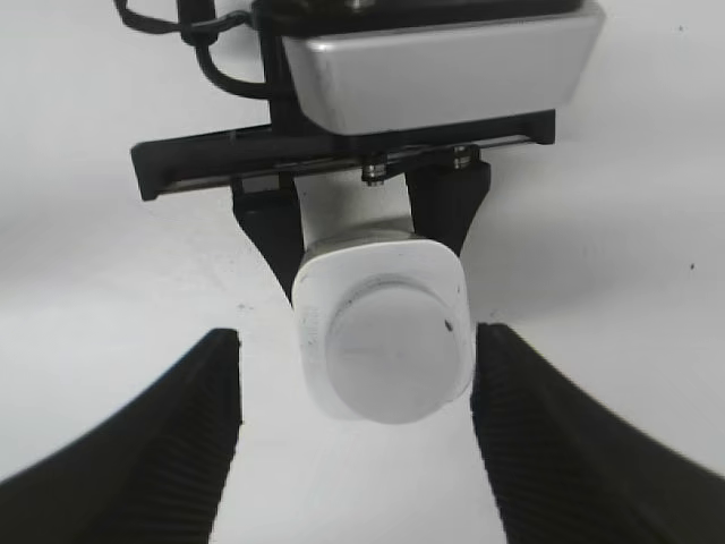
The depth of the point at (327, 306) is 6.7 in.
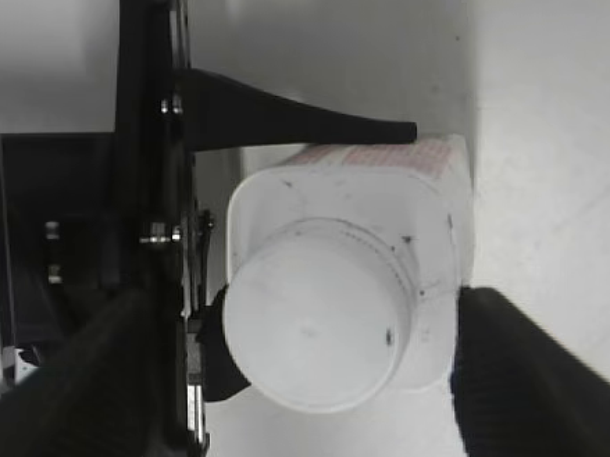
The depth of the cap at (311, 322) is 5.4 in.
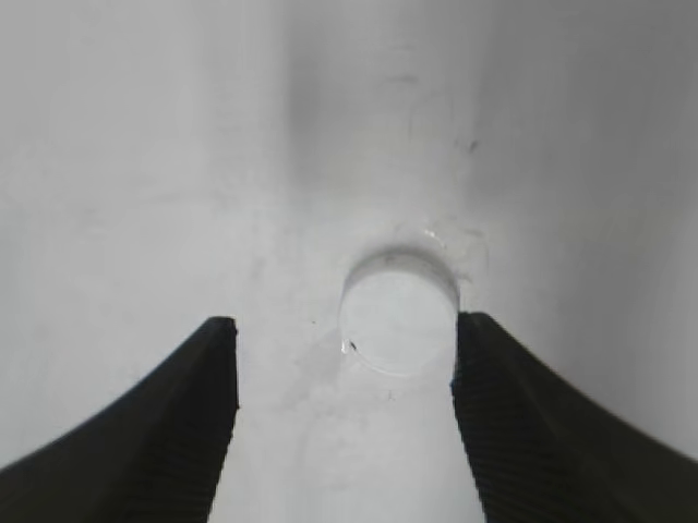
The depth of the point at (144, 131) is 6.5 in.
